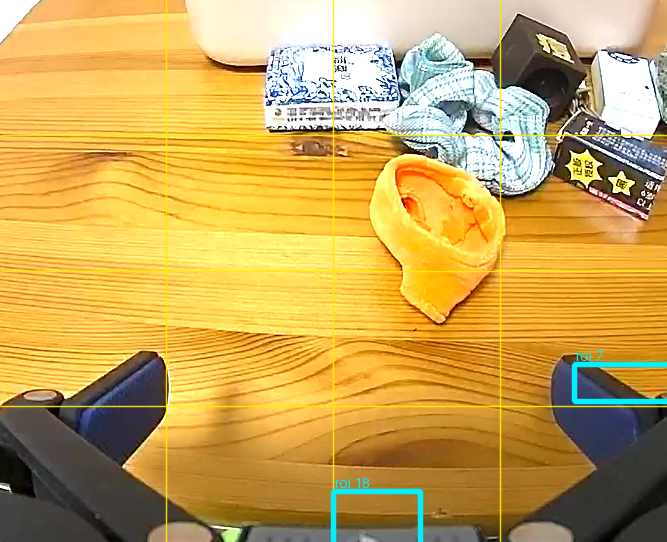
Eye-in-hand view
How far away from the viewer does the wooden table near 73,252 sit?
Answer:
24.7 centimetres
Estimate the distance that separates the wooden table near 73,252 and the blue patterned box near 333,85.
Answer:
14.1 centimetres
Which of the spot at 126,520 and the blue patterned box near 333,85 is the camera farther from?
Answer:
the blue patterned box near 333,85
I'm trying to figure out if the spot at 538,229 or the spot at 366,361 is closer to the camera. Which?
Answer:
the spot at 366,361
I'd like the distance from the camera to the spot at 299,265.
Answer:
24.1 centimetres
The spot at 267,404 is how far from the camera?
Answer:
20.4 centimetres
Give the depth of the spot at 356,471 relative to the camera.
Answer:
18.8 centimetres
